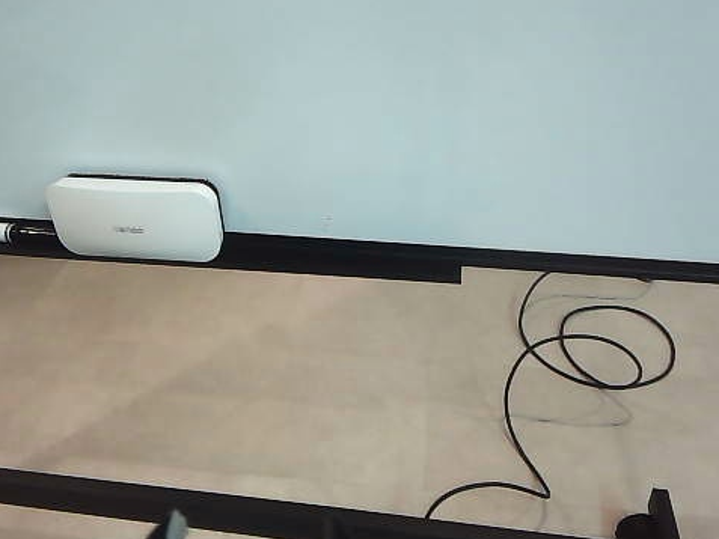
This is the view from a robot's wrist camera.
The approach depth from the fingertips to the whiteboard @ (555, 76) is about 0.347m.
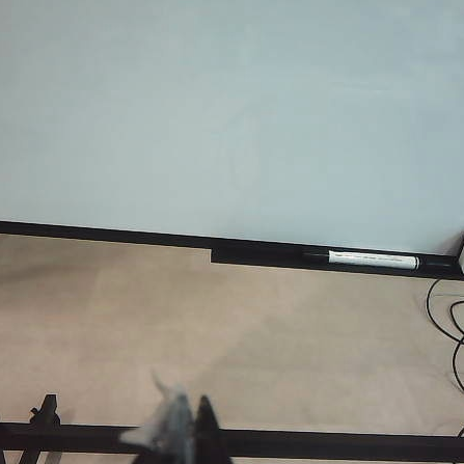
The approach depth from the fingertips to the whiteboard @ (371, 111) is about 0.422m.
